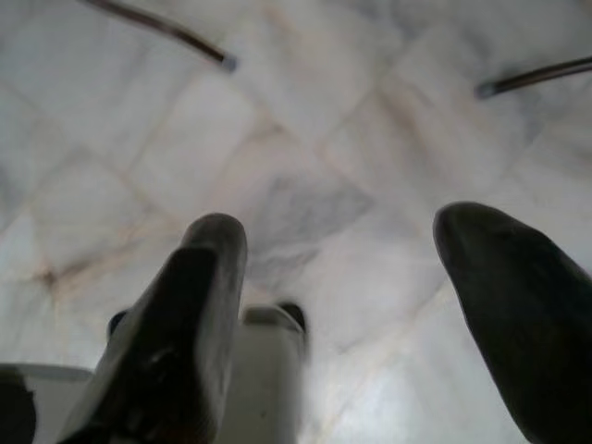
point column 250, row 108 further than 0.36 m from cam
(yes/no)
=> yes
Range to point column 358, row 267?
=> Roughly 64.1 cm from the viewpoint.
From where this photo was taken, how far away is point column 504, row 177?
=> 65.8 cm from the camera.
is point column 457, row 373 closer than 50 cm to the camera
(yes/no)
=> no
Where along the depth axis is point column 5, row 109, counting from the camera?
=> Roughly 77.1 cm from the viewpoint.
